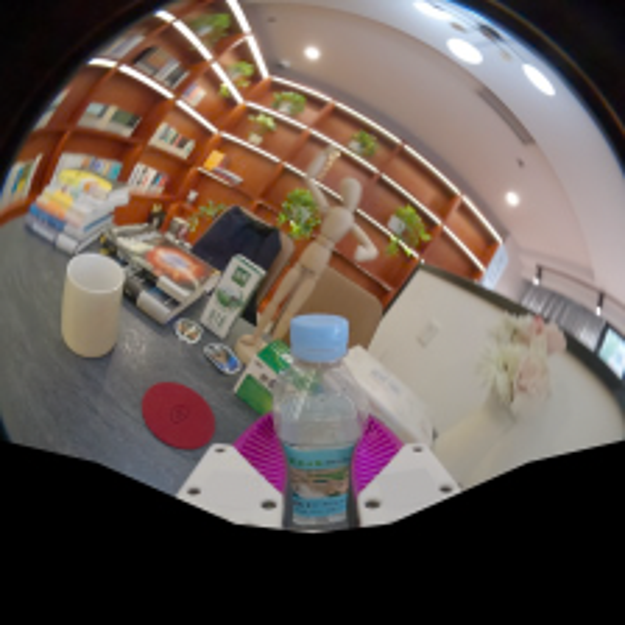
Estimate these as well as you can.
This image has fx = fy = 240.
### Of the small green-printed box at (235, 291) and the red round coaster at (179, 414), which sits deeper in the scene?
The small green-printed box.

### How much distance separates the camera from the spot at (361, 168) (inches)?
About 79.5 in.

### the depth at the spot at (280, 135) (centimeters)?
About 190.8 cm.

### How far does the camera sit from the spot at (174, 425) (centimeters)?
About 20.1 cm.

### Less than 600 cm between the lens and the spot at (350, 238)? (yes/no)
Yes.

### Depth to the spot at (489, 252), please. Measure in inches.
About 85.7 in.

